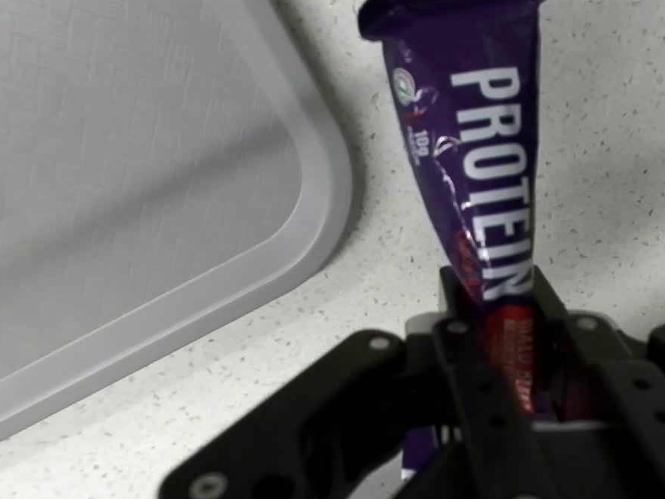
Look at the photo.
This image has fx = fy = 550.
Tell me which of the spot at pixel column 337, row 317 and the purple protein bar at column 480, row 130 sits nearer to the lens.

purple protein bar at column 480, row 130

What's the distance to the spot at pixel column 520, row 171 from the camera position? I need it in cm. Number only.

12.5

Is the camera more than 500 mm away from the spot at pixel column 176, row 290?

No.

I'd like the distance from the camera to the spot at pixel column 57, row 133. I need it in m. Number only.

0.221

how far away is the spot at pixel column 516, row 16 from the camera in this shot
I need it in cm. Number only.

11.4

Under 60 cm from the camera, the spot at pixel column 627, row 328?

Yes.

